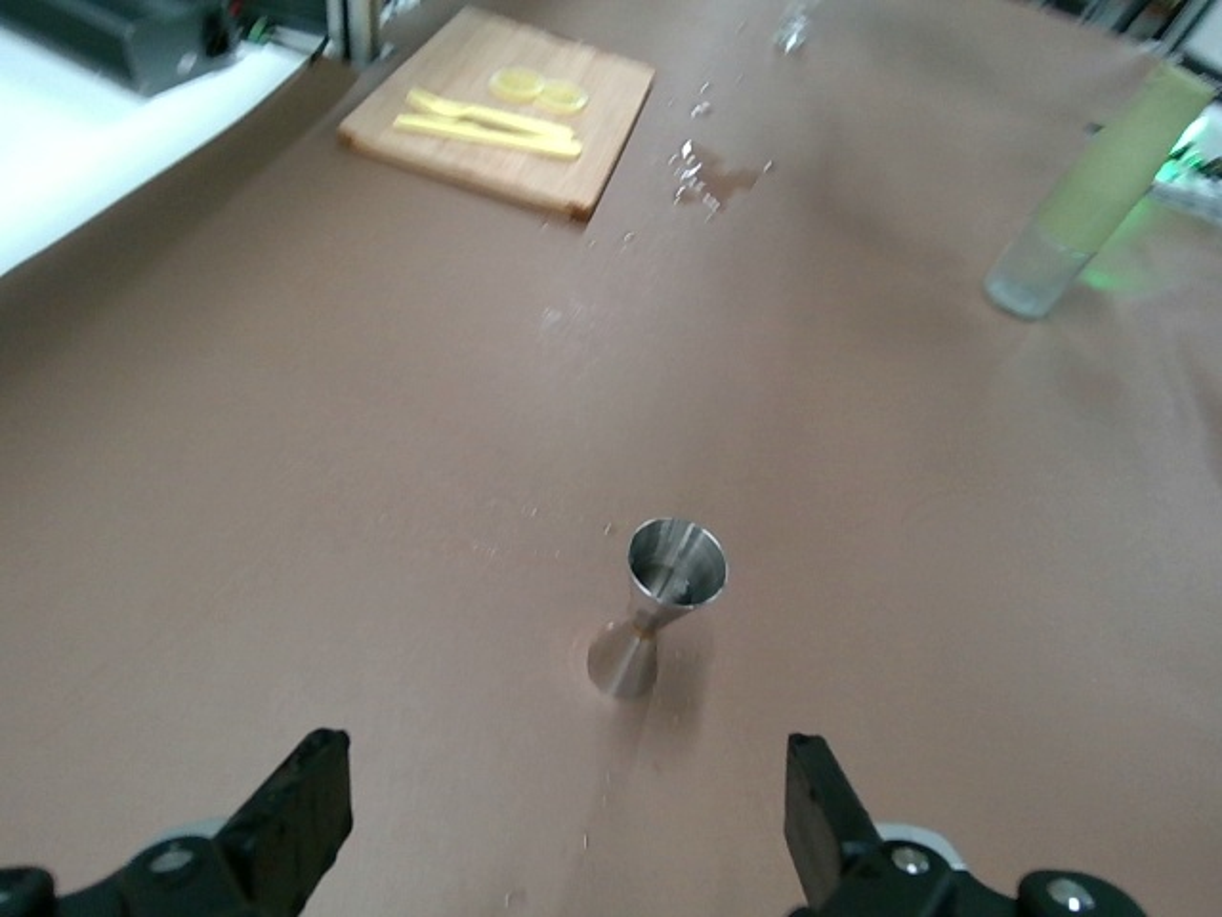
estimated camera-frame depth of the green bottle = 64.6 centimeters.
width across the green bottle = 6.1 centimeters.
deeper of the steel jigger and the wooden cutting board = The wooden cutting board.
